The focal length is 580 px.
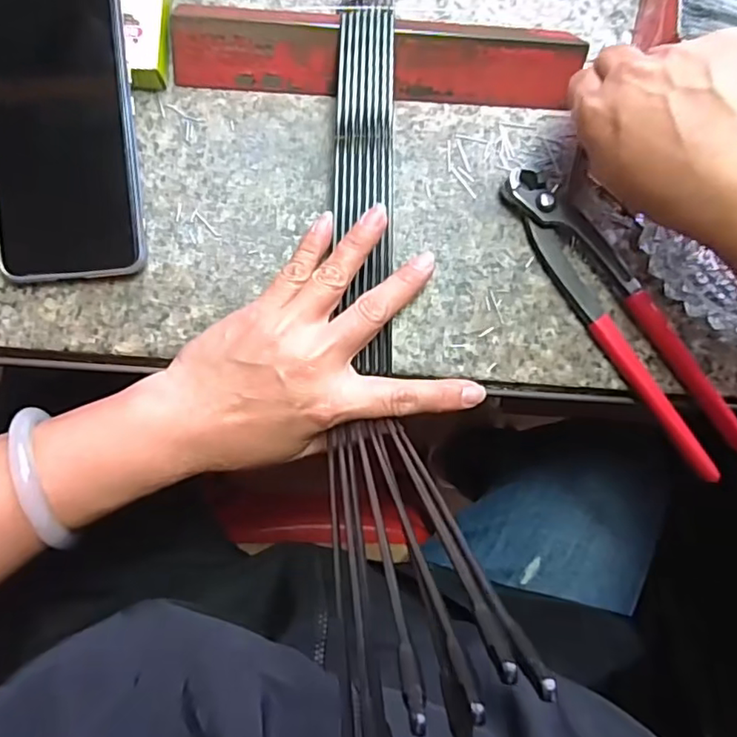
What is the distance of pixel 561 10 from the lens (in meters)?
0.354

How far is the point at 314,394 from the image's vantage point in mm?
279

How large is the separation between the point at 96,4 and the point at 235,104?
8.3cm

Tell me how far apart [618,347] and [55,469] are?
0.295 m

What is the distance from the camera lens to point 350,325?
28.5 cm

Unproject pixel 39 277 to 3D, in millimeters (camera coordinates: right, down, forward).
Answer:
(-173, -48, 291)

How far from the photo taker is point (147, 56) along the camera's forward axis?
0.963 feet

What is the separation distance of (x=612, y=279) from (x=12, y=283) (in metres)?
0.329

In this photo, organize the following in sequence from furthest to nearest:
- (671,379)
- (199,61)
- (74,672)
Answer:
(671,379), (199,61), (74,672)

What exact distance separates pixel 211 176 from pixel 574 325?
22.2 cm

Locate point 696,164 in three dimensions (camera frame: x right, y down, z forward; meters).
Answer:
(0.140, -0.088, 0.255)

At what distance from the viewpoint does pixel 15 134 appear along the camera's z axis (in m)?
0.278

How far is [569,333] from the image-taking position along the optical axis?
0.338 metres

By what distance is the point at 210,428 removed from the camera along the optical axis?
277 millimetres

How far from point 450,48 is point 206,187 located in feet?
0.514

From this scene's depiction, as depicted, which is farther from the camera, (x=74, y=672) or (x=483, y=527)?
(x=483, y=527)

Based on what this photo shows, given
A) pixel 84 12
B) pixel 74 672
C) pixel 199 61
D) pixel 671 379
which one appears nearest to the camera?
pixel 74 672

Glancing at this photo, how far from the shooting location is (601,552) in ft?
1.553

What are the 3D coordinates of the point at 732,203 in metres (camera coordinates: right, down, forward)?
(0.151, -0.070, 0.251)

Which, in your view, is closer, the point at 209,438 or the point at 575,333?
the point at 209,438

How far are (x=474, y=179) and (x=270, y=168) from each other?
0.388ft

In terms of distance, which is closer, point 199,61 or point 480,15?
point 199,61

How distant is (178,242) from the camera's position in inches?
12.17
